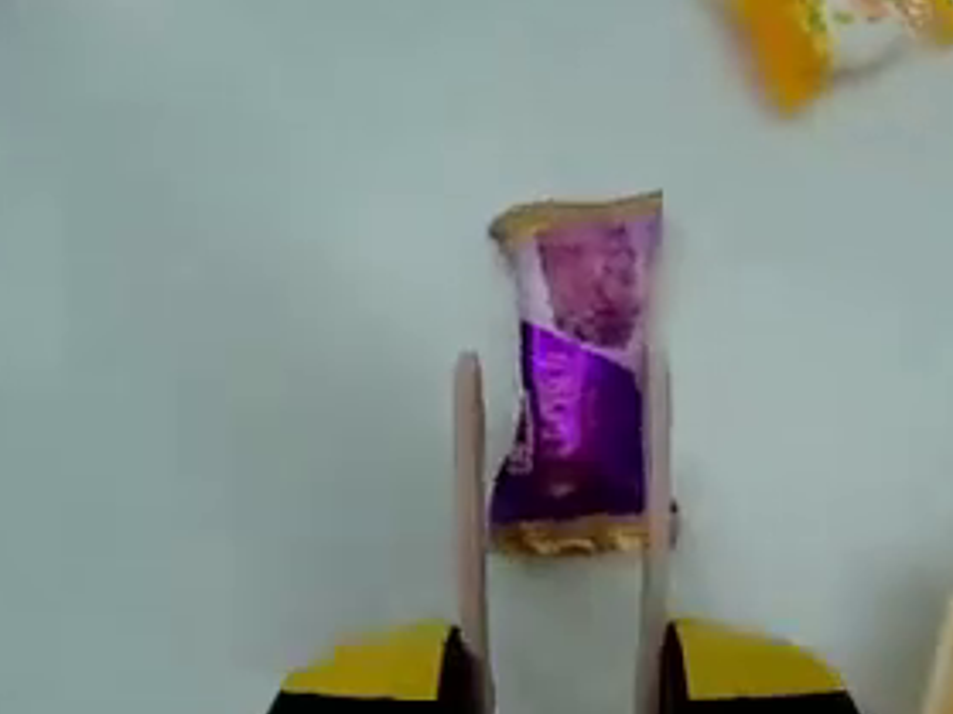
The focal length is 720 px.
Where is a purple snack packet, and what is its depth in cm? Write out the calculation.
Location: (578, 254)
Edges: (571, 552), (575, 203)
Size in pixels = sqrt((575 - 571)^2 + (552 - 203)^2) = 349 px
Actual size: about 8.3 cm
Distance from the camera = focal length * actual size / size in pixels = 720 * 8.3 / 349 = 17.1 cm
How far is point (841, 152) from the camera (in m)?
0.182
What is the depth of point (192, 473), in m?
0.178
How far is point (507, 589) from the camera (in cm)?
15.9
